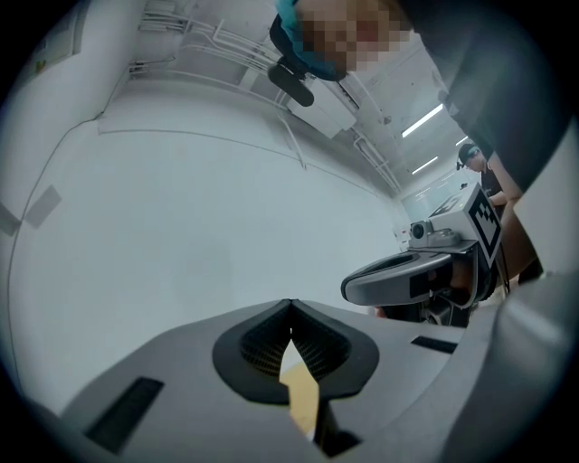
[request] Say whether the spot at (201, 236) sits closer to the lens than the spot at (278, 128) does.
[reply] yes
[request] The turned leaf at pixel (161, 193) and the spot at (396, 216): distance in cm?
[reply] not in frame
[request] pale wall visible?
[reply] yes
